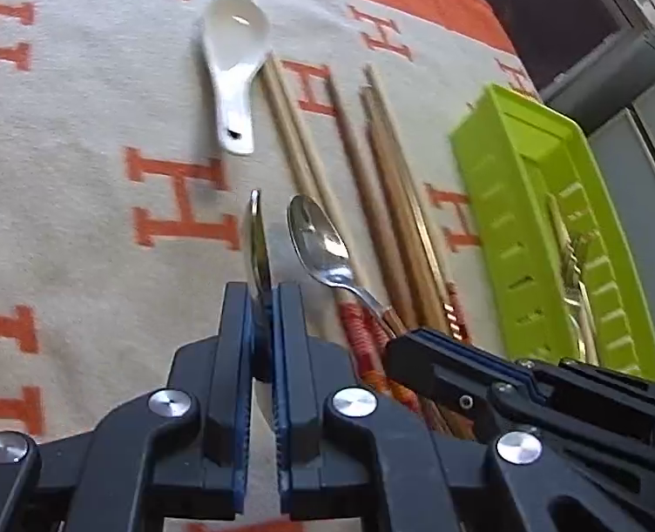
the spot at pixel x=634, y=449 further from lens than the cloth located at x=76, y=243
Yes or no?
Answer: No.
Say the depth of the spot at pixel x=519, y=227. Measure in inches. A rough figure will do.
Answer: 11 inches.
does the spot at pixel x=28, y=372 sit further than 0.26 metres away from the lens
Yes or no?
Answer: No.
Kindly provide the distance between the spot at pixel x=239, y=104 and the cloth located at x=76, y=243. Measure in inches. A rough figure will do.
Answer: 4 inches.
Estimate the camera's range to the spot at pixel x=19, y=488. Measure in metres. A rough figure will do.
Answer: 0.06 metres.
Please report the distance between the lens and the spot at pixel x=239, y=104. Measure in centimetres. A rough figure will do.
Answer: 23 centimetres.
